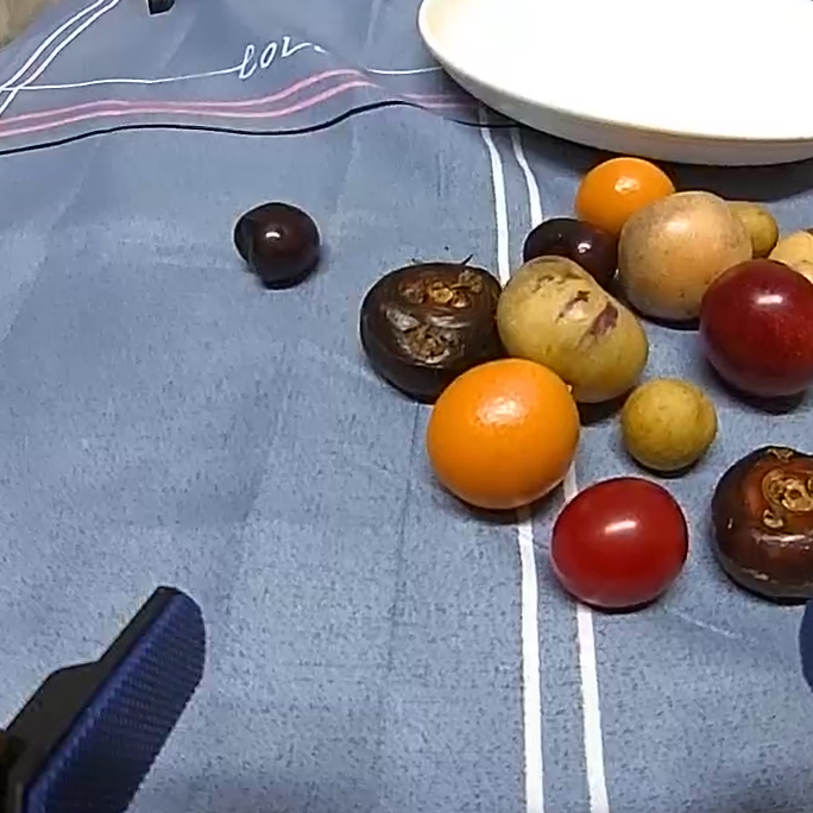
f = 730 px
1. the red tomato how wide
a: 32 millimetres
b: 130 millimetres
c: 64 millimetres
a
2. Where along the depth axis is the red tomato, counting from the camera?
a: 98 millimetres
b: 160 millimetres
b
